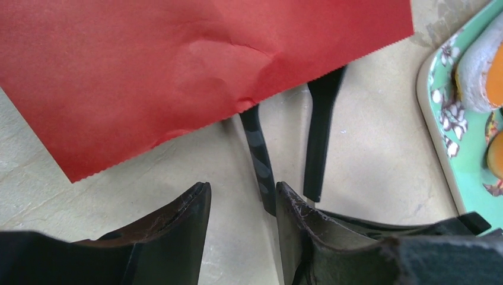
In an upside-down mirrored copy of this picture, flipped only top to bottom, which half holds the part of the tray at pixel 463,130: left or right? -> right
Which way should the camera turn, right or left, for the red paper at pixel 126,71 to leave the frame before whatever is at the centre of the current view does? -> right
